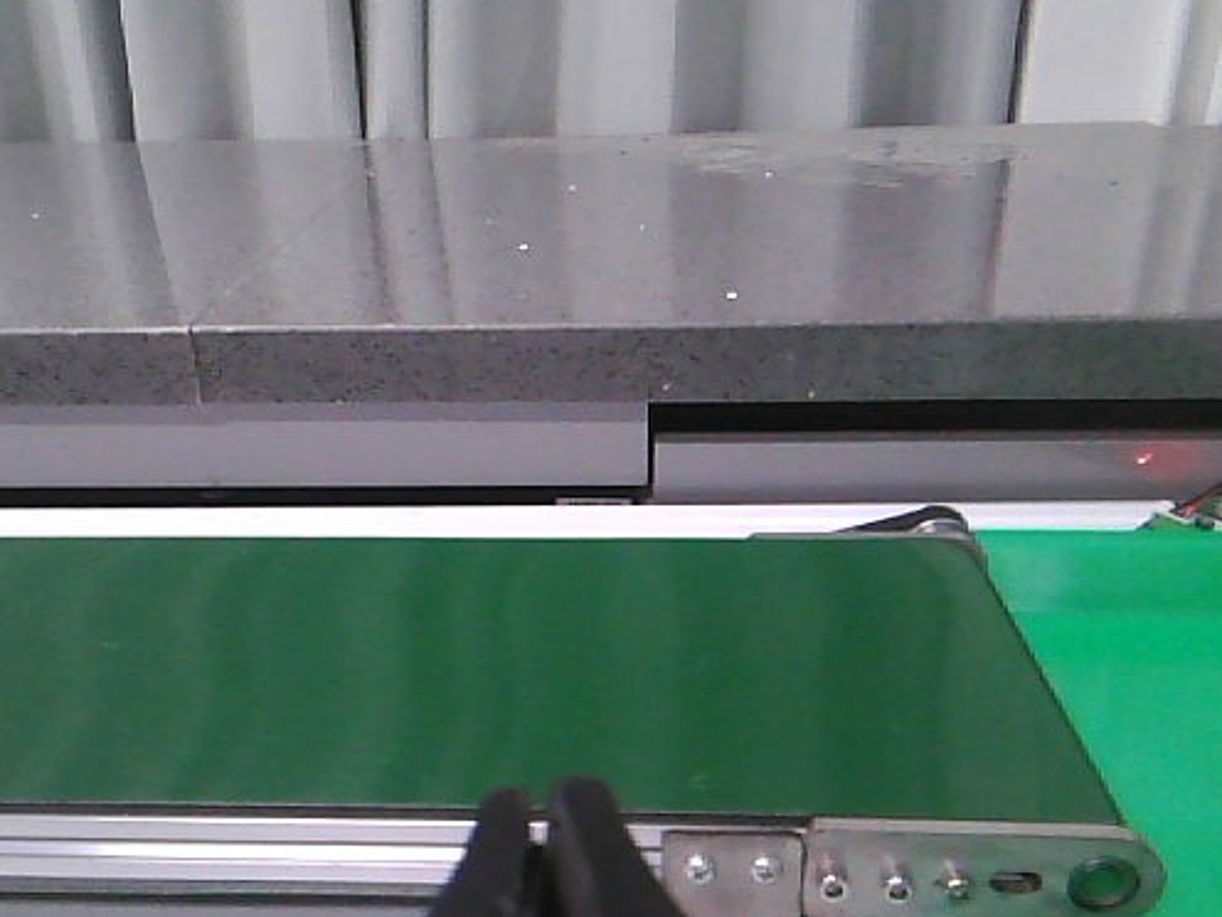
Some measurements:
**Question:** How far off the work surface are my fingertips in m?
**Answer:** about 0.178 m

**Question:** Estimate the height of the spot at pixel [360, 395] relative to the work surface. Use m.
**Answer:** about 0.062 m

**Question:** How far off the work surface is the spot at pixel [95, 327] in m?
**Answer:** about 0.095 m

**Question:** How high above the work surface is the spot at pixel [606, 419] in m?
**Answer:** about 0.044 m

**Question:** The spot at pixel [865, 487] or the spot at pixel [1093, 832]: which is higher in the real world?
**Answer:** the spot at pixel [1093, 832]

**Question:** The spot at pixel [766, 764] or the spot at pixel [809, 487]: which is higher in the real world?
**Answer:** the spot at pixel [766, 764]

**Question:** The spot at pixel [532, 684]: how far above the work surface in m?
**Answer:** about 0.068 m

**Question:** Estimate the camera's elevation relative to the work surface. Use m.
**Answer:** about 0.260 m

